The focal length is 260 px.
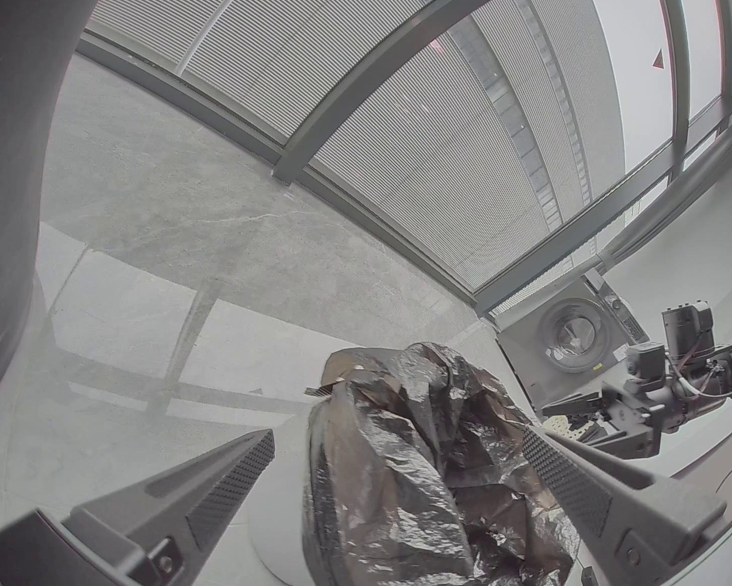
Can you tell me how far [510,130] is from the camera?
0.854 metres

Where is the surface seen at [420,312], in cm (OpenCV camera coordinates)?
(19.6, 7.2, 92.4)

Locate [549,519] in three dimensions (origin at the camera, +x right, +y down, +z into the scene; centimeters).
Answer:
(15.2, 19.4, 14.4)

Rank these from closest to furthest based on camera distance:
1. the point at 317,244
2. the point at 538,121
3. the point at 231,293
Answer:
the point at 231,293 → the point at 317,244 → the point at 538,121

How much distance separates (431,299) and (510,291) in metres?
0.764

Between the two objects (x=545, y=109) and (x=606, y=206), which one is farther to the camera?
(x=606, y=206)

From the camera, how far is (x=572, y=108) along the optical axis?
0.778 metres

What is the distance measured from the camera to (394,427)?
0.387 ft

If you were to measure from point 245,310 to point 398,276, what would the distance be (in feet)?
2.155

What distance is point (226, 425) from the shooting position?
0.907 ft

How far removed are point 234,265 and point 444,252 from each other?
3.571 ft

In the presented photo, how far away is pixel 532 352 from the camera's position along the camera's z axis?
1402 mm

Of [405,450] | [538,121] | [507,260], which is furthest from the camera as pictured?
[507,260]

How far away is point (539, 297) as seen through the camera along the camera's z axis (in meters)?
1.535

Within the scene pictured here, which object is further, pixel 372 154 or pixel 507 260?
pixel 507 260

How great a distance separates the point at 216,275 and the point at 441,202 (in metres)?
0.952

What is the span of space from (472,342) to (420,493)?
1.204 meters

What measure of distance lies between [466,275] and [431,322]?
2.223 ft

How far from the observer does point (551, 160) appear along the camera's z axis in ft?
3.196

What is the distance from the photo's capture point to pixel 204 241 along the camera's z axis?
41.6cm

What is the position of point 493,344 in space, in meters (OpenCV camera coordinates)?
(0.782, 0.316, 1.478)

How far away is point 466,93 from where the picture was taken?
732 millimetres

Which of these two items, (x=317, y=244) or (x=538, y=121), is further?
(x=538, y=121)
